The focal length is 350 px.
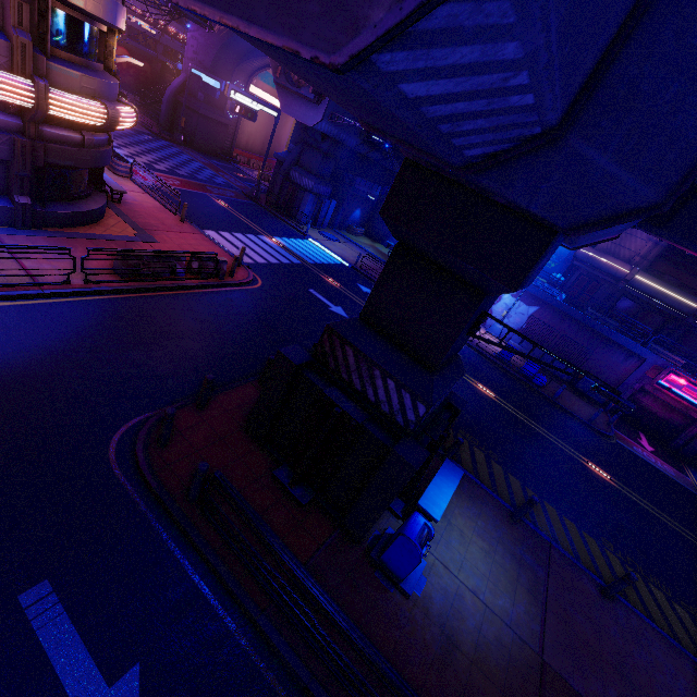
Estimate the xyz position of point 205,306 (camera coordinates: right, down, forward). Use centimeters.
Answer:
(-563, -165, 1370)

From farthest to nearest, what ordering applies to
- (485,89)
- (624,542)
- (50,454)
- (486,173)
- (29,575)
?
(624,542)
(50,454)
(29,575)
(486,173)
(485,89)

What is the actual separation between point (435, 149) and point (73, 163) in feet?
48.7

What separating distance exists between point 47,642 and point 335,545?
485 centimetres

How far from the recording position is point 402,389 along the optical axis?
7.27 m

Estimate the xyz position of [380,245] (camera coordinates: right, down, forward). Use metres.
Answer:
(3.54, -11.33, 38.38)

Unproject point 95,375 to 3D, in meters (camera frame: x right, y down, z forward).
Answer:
(-6.45, 0.68, 8.88)

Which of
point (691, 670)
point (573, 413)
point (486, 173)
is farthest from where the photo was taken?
point (573, 413)

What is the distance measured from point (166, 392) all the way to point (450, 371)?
24.4 feet

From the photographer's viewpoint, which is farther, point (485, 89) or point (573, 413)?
point (573, 413)

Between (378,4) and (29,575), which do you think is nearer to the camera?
(378,4)

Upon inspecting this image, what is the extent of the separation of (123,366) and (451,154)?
377 inches

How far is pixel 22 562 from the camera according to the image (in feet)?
17.9

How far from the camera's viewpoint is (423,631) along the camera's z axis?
23.0 feet

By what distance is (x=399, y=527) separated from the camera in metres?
8.27

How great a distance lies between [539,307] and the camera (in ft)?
87.7

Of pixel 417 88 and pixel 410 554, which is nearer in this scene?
pixel 417 88

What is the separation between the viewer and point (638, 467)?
19141 millimetres

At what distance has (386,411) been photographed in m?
7.59

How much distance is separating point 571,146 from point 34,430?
1031cm

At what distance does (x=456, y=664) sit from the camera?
6.75 meters

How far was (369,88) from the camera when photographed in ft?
7.82

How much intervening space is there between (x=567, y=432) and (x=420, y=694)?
16.7m
